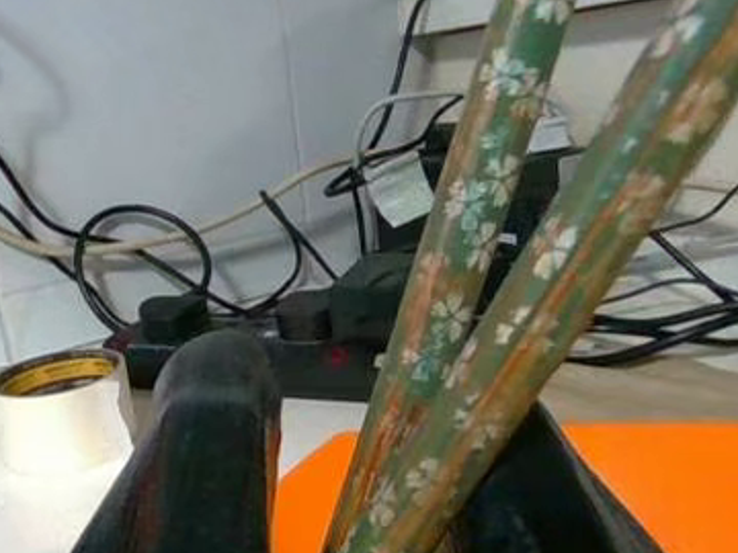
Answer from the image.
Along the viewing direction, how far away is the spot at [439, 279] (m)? 0.069
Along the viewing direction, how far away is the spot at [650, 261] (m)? 0.615
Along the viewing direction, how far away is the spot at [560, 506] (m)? 0.064
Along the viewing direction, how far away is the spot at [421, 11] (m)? 0.758
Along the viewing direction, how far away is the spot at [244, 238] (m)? 0.708
